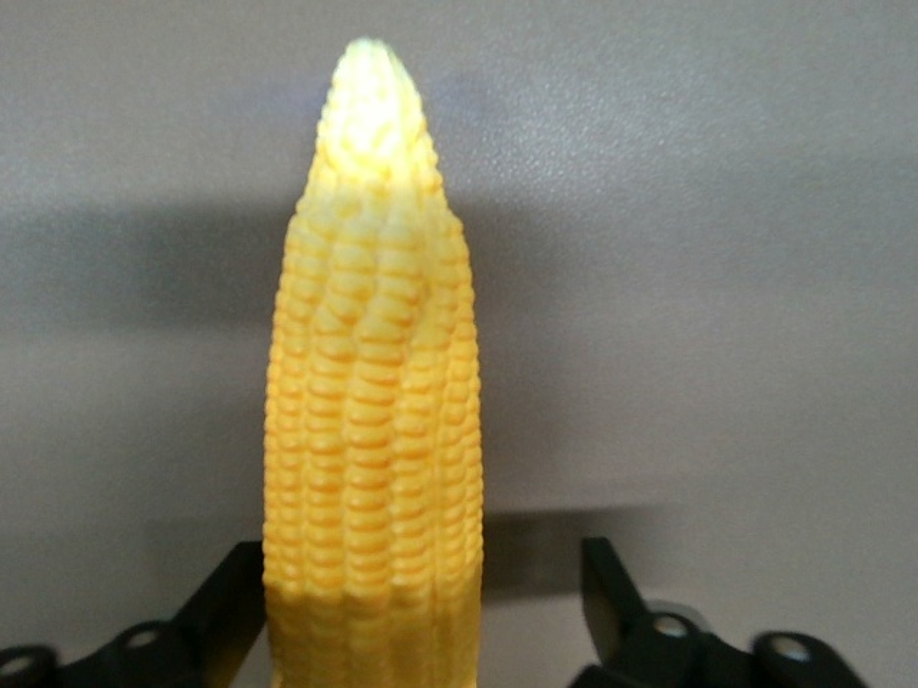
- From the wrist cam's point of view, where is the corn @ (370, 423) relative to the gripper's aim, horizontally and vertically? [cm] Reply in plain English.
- The alignment correction needed for the corn in the gripper's frame is 0.7 cm to the left and 5.1 cm up.
